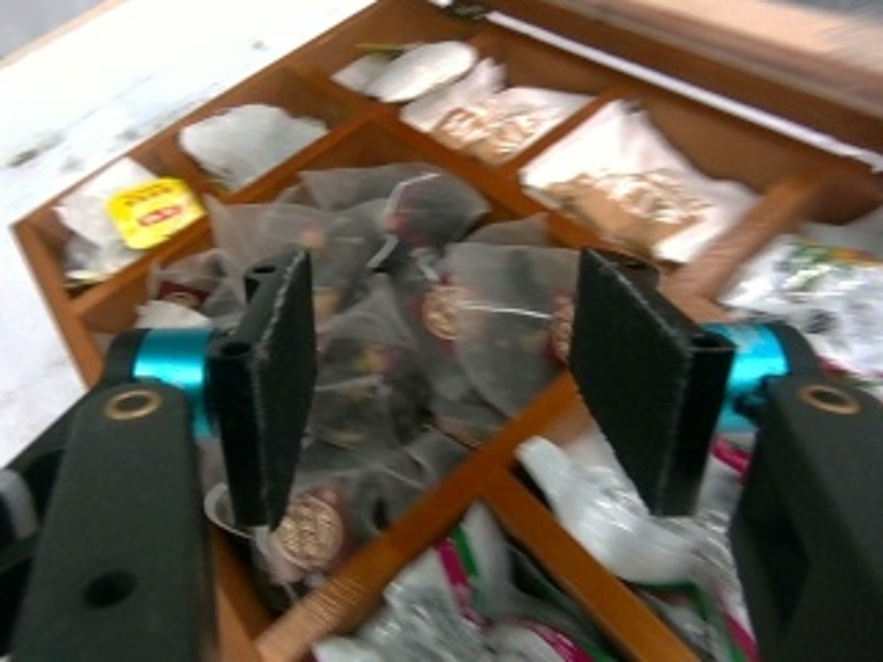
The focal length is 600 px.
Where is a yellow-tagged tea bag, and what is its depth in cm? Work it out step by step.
Position in the image: (155, 208)
Opposite edges: (119, 227), (188, 193)
Span in pixels = √((188 - 119)² + (227 - 193)²) = 77 px
Physical span ≈ 2.6 cm
Distance from the camera = focal length · physical span / span in pixels = 600 · 2.6 / 77 = 20.3 cm
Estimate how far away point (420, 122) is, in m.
0.215
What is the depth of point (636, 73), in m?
0.195
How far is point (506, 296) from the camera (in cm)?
15.4
